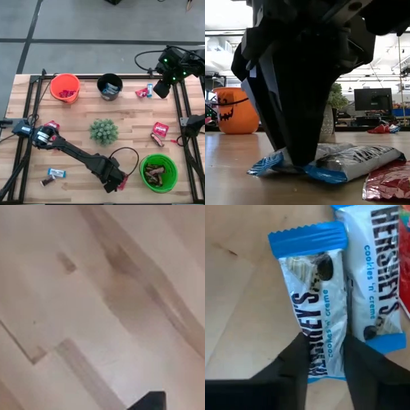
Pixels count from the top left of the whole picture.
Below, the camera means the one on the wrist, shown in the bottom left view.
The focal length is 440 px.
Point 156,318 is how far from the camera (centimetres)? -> 39.6
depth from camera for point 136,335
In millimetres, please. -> 399
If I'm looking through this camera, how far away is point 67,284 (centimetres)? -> 41.8
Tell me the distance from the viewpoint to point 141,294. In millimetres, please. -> 400
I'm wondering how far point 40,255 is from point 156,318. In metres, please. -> 0.120
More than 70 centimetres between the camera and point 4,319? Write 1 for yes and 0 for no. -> 0
